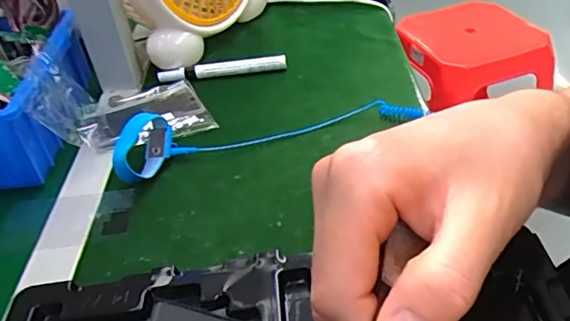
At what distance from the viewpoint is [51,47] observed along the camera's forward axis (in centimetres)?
49.4

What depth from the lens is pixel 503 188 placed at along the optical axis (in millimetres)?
170

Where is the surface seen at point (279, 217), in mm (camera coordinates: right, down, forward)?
(-5, 45, 409)

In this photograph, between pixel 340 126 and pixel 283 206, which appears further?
pixel 340 126

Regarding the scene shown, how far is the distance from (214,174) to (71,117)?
146mm

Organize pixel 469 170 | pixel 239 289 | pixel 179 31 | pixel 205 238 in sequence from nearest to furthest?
pixel 469 170 → pixel 239 289 → pixel 205 238 → pixel 179 31

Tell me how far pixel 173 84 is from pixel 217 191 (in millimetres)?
177

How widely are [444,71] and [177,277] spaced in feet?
3.235

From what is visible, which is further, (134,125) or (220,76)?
(220,76)

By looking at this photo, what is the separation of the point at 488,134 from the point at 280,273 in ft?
0.437

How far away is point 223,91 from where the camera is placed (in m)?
0.565

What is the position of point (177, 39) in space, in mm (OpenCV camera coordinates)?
(-120, -136, 583)

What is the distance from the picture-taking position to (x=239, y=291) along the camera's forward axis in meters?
0.264

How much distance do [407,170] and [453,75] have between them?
1030 millimetres

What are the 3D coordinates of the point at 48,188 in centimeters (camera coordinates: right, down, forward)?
(-21.0, 2.5, 46.1)

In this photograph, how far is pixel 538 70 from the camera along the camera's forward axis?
3.776ft

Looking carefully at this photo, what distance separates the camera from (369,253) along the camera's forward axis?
16.2 cm

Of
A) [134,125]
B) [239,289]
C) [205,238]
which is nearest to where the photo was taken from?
[239,289]

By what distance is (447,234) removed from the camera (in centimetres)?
15.9

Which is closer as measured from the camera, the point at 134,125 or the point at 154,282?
the point at 154,282

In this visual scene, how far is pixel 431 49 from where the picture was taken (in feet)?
3.795

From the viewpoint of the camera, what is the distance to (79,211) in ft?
1.429

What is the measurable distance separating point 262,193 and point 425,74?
811 mm
